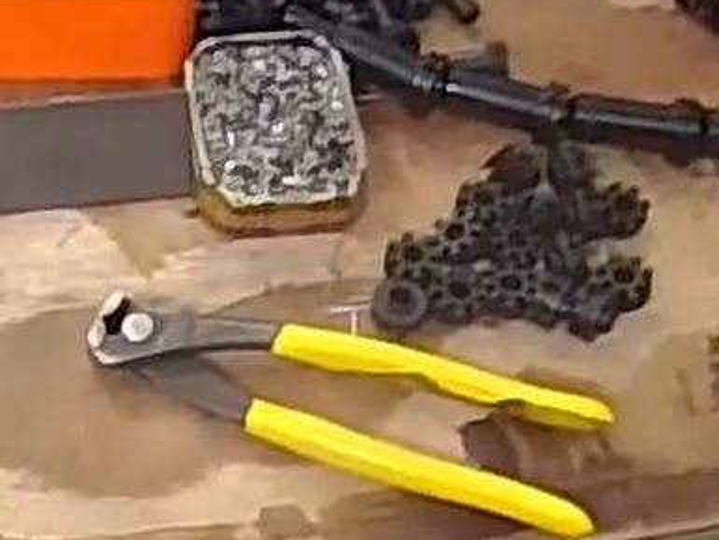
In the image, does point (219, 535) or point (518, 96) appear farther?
point (518, 96)

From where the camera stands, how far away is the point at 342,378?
1.502 ft

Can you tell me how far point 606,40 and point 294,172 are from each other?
0.155 metres

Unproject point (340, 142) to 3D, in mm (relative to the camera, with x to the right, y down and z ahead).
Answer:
(-7, -46, 506)

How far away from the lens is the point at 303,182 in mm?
496

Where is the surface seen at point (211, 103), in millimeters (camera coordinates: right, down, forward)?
(-54, -61, 507)

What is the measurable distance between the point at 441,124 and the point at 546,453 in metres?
0.144

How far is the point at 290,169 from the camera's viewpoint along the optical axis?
50.0 cm

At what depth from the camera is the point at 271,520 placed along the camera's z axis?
42.4 cm

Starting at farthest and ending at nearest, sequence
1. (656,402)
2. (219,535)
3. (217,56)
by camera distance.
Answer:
(217,56) → (656,402) → (219,535)

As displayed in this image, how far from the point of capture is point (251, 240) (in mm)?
494

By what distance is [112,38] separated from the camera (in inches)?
20.64

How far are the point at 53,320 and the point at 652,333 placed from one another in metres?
0.204

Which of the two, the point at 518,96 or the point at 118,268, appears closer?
the point at 118,268

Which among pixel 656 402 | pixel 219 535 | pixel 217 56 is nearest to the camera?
pixel 219 535

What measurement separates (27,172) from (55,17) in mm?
65

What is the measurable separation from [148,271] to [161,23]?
10.4cm

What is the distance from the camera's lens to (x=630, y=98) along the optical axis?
1.794ft

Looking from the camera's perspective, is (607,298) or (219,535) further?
(607,298)

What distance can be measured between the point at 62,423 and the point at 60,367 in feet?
0.070

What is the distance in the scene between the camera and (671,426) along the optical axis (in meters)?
0.460

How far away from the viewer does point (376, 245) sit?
0.495 m

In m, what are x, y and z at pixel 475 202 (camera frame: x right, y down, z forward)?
(0.041, -0.024, 0.501)
